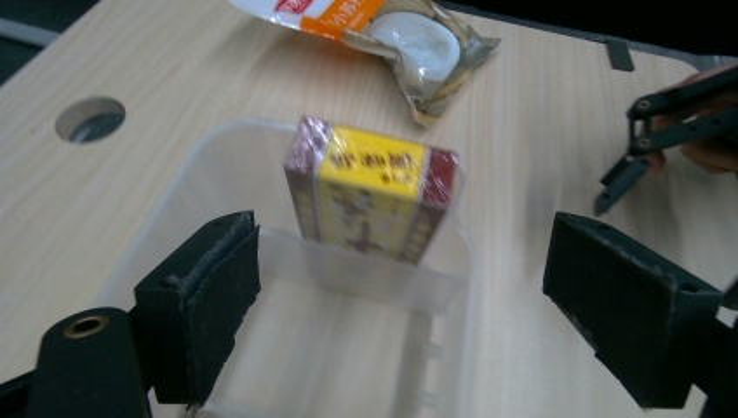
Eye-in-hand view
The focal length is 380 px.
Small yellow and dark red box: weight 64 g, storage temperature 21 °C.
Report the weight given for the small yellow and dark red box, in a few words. 64 g
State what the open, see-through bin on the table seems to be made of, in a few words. Translucent plastic
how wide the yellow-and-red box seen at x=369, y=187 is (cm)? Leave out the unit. 5.7
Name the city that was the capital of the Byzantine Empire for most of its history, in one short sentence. Constantinople was its capital.
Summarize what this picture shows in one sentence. Black gripper jaws are held over a light wooden table with a clear plastic bin, a small yellow and dark red box at the bin's edge, and a packaged food item behind it.
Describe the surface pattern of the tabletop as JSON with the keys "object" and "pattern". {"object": "tabletop", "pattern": "light wood grain"}
